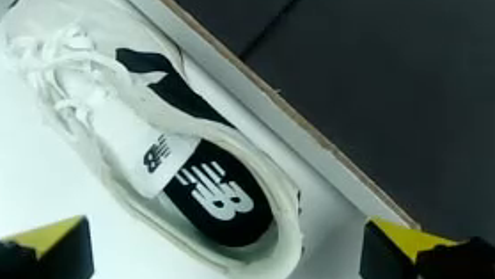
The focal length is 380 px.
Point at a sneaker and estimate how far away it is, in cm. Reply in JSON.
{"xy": [102, 73], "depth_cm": 23.2}
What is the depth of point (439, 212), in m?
0.30
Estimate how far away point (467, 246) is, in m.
0.07
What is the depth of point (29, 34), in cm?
24.5
